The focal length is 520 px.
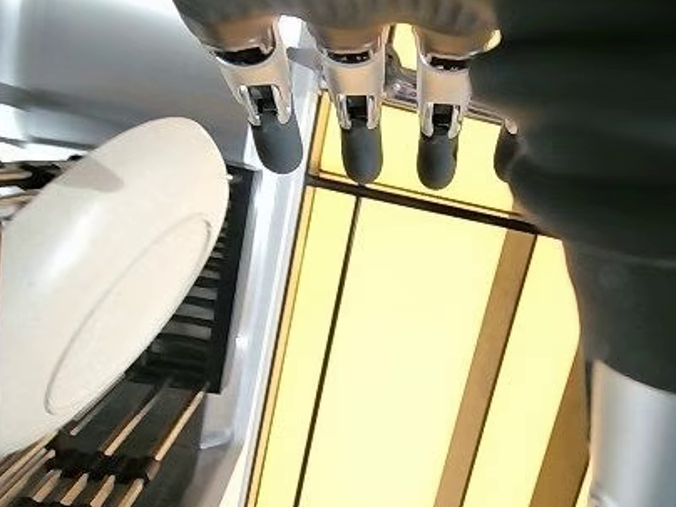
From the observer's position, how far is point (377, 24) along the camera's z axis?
0.343ft

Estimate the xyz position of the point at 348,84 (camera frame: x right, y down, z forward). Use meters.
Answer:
(0.004, -0.050, 0.160)

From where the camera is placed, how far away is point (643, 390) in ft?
0.20

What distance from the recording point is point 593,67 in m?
0.05

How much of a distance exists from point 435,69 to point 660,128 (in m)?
0.10

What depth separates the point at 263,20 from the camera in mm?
114

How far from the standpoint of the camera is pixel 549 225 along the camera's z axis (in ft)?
0.21

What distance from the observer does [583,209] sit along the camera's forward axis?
2.27 inches

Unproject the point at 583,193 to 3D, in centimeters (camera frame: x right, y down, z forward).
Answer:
(2.8, -0.7, 5.8)

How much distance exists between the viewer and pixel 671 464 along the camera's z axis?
0.06m

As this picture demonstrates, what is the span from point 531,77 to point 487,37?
7.8 cm

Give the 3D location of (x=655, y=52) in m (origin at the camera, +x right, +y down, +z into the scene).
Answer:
(0.030, -0.019, 0.047)

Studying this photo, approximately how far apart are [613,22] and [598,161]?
0.045 ft

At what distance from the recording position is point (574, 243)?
0.201 ft

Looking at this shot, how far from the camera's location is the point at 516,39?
0.192 feet

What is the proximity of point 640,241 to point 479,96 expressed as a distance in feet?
0.09
